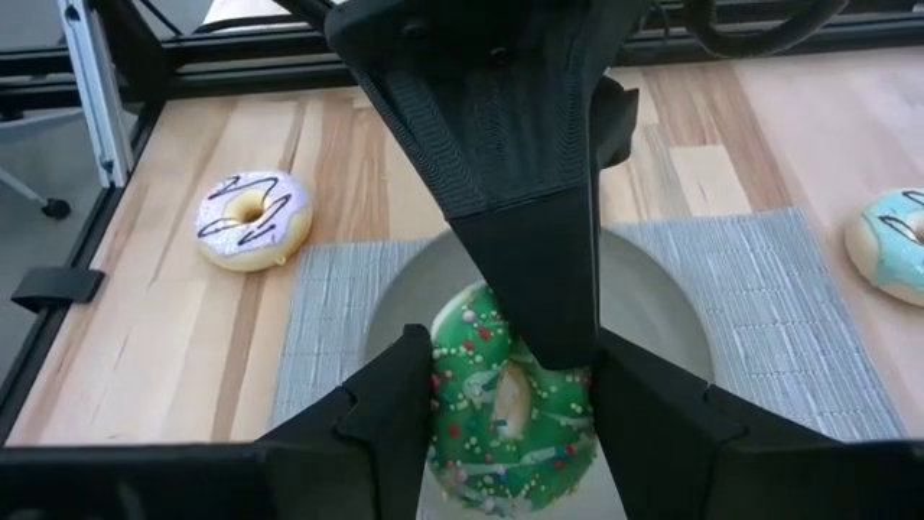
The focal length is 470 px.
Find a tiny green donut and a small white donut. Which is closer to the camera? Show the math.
Tiny green donut: at (511, 454), depth ≈ 9.1 cm
Small white donut: at (884, 237), depth ≈ 28.7 cm
Compare the depths: 9.1 < 28.7
Closer to the camera: tiny green donut
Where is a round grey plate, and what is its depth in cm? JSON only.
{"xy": [650, 315], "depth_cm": 28.8}
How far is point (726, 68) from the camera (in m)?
0.423
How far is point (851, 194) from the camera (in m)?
0.339
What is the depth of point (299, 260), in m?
0.340
